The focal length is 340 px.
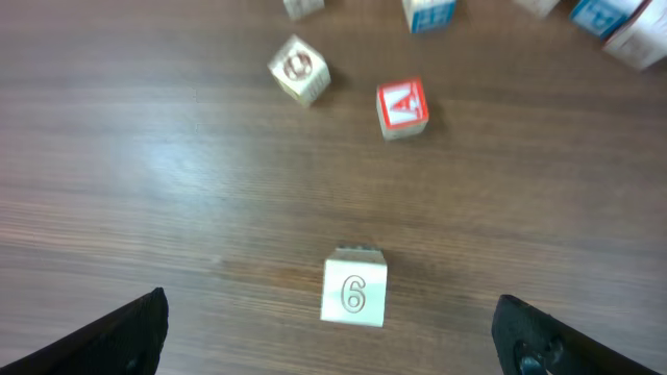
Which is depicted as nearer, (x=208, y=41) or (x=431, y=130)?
(x=431, y=130)

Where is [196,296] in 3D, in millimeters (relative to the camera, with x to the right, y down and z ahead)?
(-106, 87, 267)

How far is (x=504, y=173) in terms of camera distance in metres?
0.249

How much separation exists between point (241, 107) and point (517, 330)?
251 mm

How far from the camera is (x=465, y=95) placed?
258mm

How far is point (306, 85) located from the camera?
24.1 centimetres

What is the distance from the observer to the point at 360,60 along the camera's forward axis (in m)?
0.271

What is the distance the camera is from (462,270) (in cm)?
24.6

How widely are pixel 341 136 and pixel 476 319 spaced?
0.167m

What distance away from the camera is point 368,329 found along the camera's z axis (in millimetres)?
249

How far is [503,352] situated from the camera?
89 millimetres

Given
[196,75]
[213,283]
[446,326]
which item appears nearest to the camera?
[446,326]

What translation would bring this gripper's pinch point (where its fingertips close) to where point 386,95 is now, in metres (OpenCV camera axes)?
(0.039, -0.098, 0.139)

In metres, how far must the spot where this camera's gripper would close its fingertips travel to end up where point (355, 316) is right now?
0.076

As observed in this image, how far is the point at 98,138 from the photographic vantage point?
0.958 ft

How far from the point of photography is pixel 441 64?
26.3 centimetres

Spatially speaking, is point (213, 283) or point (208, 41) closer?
point (213, 283)

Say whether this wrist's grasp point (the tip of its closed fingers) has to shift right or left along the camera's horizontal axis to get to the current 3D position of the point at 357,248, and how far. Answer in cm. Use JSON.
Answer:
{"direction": "right", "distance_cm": 2.1}

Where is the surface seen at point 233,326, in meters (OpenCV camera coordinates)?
(-0.075, 0.109, 0.261)

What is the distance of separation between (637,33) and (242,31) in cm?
28.6

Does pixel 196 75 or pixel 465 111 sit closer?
pixel 465 111

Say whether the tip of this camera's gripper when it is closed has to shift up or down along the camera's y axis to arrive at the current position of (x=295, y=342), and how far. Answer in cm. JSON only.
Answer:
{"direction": "down", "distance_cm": 8.3}

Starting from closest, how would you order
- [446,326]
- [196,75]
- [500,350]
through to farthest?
[500,350]
[446,326]
[196,75]

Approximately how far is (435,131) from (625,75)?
5.62 inches

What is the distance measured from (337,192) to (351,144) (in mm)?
39

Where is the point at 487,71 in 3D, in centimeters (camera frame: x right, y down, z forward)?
(12.0, -8.8, 25.8)

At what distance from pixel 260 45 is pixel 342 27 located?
7.0 centimetres
